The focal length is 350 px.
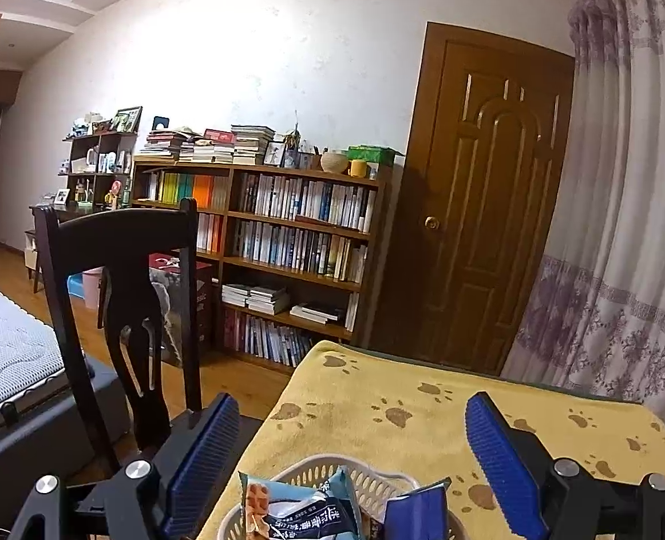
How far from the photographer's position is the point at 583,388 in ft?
3.417

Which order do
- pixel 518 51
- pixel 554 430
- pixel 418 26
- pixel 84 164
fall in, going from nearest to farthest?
pixel 554 430
pixel 518 51
pixel 418 26
pixel 84 164

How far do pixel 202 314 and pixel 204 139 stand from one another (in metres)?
0.999

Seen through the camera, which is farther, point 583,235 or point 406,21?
point 406,21

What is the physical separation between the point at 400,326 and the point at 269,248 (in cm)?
84.2

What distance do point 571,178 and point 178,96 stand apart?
245.0 cm

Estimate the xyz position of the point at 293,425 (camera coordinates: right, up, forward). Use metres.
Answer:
(-0.050, -0.189, 0.402)

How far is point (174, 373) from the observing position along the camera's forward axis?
1.732 metres

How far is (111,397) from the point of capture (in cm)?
108.7

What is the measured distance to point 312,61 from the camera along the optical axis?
1830 millimetres

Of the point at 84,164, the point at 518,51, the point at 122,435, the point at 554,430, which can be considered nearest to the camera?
the point at 554,430

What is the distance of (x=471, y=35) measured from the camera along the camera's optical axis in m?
1.548

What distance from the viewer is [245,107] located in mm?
1991

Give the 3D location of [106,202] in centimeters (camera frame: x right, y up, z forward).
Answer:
(-175.5, 56.8, 230.3)

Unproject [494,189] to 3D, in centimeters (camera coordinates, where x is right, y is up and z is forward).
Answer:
(83.6, 44.0, 167.4)

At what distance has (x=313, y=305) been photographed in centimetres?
199.9

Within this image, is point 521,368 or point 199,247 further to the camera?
point 199,247

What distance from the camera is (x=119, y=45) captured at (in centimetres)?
224.0

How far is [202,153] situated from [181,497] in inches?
81.02

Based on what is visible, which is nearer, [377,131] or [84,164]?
[377,131]

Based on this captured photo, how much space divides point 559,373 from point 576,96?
1.310 m

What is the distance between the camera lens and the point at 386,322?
1955 mm

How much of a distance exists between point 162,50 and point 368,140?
1848mm
